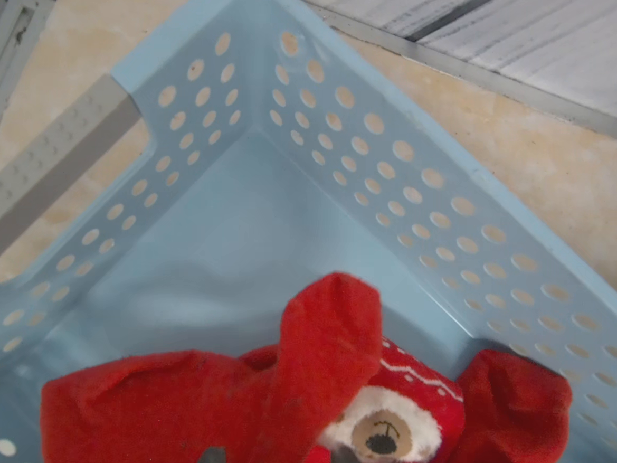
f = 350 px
1. Find the gripper displacement, left-right and up-down in the camera view, that aligns it with the blue basket at (295, 175). (Unit: mm) No need to be exact. Answer in a sentence.
The offset is 16 mm right and 37 mm up.
2. Along the direction of approach, how far does the blue basket at (295, 175) lie ahead of the tips, in mm? No need to be exact. Tell me briefly.
132 mm along the approach axis.
